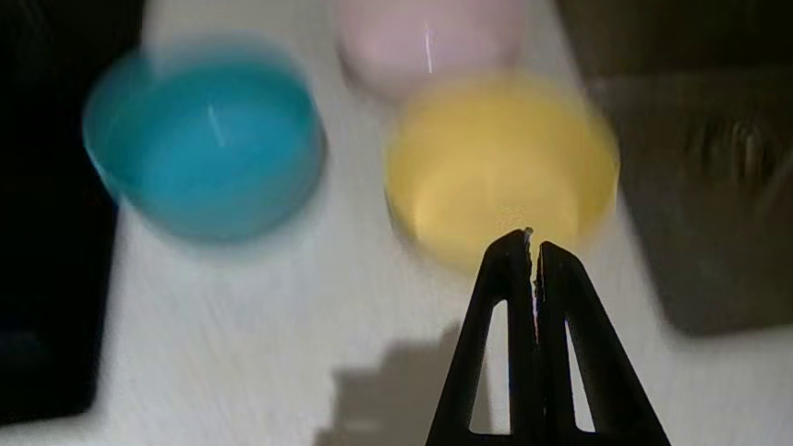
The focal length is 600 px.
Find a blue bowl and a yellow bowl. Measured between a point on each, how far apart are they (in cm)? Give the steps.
Blue bowl: pixel (205, 149), depth ≈ 36.7 cm
Yellow bowl: pixel (499, 162), depth ≈ 37.2 cm
Gap in the image plane ≈ 18.1 cm
Depth gap = 37.2 - 36.7 = 0.5 cm
Total distance = √(gap in the image plane² + depth gap²) = √(18.1² + 0.5²) = 18.1 cm
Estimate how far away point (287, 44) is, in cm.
40.8
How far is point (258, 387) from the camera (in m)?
0.31
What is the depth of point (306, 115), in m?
0.35
